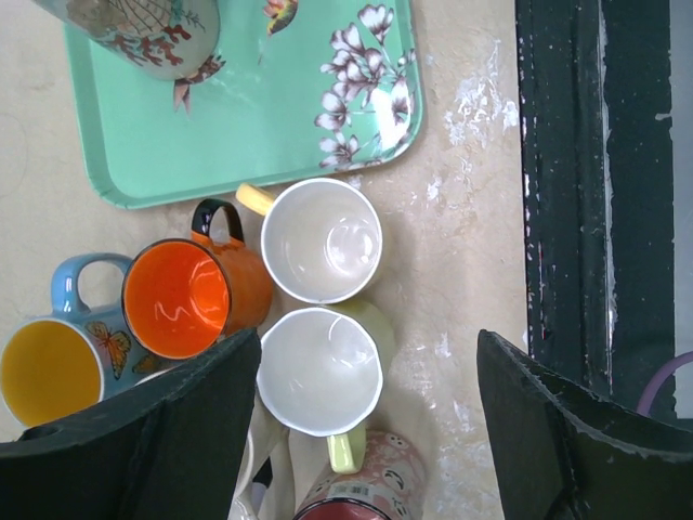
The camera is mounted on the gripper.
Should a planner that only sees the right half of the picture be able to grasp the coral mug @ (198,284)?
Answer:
No
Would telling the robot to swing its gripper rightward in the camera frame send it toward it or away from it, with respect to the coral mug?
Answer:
Away from it
